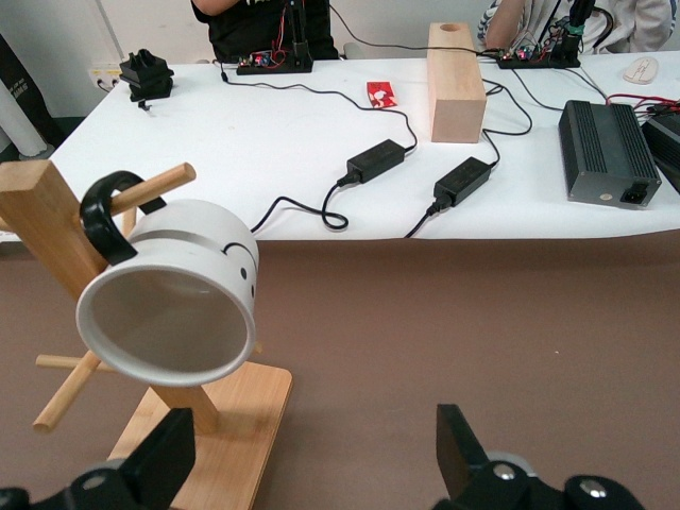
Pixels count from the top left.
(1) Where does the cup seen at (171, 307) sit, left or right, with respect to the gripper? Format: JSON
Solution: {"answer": "left"}
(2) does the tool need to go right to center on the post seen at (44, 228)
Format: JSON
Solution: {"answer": false}
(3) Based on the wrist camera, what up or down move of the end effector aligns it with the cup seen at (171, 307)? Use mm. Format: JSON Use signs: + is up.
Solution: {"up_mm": 20}
